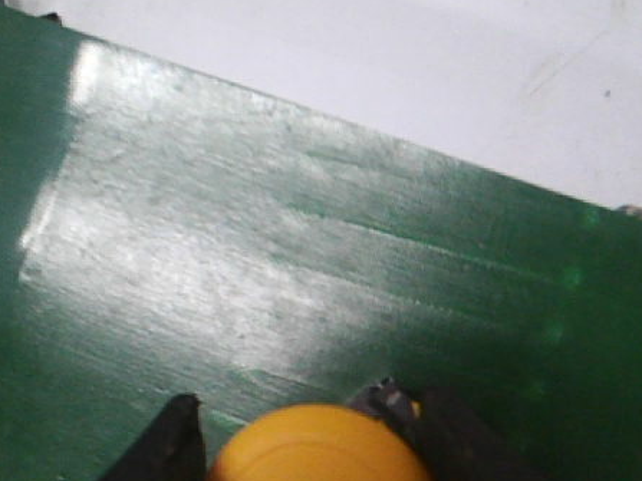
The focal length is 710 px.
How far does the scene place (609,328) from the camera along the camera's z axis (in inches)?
7.24

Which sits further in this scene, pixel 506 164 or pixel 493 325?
pixel 506 164

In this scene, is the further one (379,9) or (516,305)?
(379,9)

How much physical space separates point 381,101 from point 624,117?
8.9 cm

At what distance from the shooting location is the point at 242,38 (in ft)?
0.928

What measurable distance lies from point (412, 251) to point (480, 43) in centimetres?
12.2

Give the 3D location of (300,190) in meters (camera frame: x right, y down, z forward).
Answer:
(-0.006, -0.014, 0.195)

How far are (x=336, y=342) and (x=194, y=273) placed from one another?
4.3 centimetres

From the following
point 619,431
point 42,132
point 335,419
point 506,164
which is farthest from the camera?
point 506,164

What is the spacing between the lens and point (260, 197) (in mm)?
195

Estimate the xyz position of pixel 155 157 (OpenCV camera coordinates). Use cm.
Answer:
(-4.7, -2.3, 19.9)

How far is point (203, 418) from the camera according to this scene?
18.8 centimetres

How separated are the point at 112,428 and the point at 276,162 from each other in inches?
3.34

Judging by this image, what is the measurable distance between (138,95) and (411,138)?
0.110 m

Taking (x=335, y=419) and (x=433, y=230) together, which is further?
(x=433, y=230)

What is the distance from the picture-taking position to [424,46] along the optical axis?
277 mm

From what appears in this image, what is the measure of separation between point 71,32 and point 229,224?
74 mm

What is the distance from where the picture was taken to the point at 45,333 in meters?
0.194

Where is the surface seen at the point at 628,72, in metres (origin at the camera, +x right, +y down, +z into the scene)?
(0.115, -0.063, 0.270)

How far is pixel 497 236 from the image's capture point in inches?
7.44

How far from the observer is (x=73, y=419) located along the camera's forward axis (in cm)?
19.1

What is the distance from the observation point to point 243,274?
7.58 inches

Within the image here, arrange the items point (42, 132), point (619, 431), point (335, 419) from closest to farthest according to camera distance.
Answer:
point (335, 419), point (619, 431), point (42, 132)
